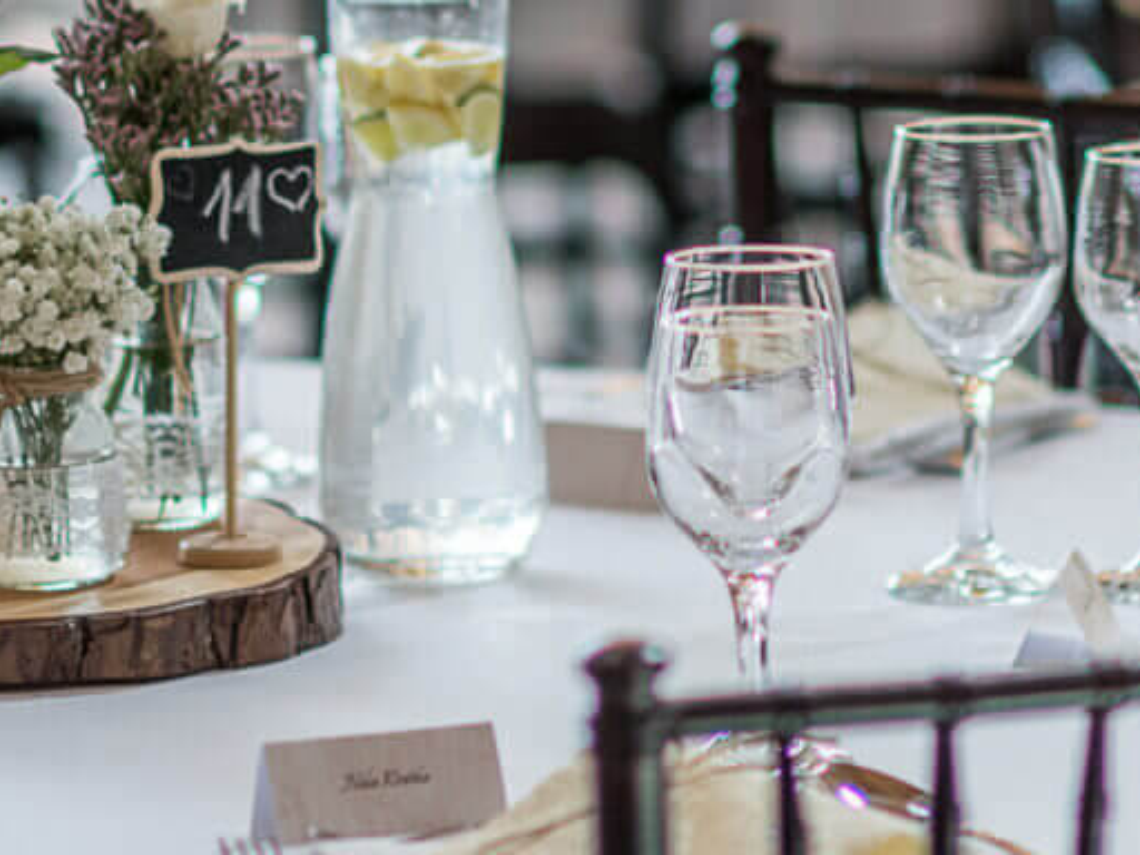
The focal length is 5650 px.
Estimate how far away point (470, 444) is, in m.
2.556
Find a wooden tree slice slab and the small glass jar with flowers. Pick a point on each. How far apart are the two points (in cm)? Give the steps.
Wooden tree slice slab: pixel (27, 631), depth ≈ 234.9 cm
Small glass jar with flowers: pixel (32, 381), depth ≈ 235.2 cm
Offset in the image plane ≈ 10.3 cm
Depth offset = 235.2 - 234.9 = 0.3 cm
Straight-line distance = √(offset in the image plane² + depth offset²) = √(10.3² + 0.3²) = 10.3 cm
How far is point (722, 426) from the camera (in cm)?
217.3
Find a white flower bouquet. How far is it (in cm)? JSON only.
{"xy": [27, 279], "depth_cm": 230.1}
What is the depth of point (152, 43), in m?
2.441
